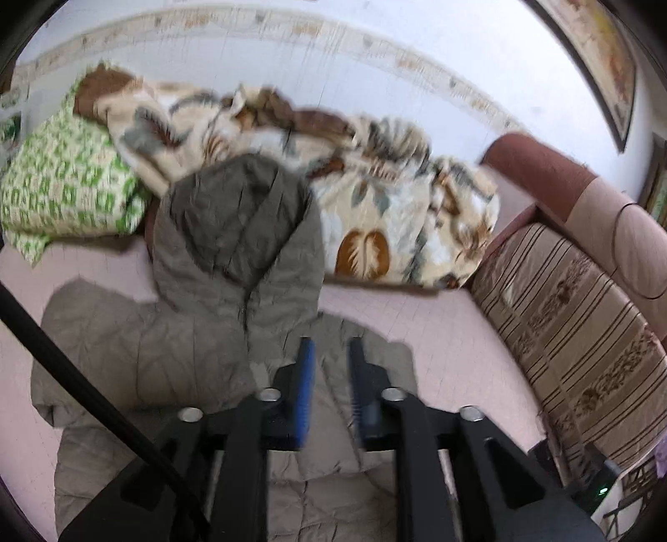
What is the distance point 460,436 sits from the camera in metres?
0.057

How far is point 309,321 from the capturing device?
408mm

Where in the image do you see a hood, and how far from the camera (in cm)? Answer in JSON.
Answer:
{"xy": [238, 225], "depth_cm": 36.8}

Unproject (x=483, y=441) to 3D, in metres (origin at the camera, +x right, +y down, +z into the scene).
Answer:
(0.041, 0.044, 0.050)

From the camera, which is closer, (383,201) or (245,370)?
(245,370)

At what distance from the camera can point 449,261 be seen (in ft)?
1.872

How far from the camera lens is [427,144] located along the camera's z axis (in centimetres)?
57.7

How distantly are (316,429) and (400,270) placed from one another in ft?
1.171

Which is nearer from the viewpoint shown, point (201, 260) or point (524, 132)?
point (201, 260)

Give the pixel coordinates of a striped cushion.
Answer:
[575,317]

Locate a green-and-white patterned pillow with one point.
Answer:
[63, 188]

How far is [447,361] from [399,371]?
0.189m

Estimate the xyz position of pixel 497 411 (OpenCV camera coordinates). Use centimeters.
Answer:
(33.8, 27.2, 39.1)

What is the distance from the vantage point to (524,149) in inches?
23.47

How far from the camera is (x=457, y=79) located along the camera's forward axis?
555 mm

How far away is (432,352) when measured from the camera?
480mm

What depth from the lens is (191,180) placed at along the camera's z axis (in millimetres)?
302

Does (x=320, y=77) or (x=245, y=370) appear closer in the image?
(x=245, y=370)

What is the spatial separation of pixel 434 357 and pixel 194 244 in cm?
48.1

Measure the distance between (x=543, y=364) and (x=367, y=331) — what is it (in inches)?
18.59
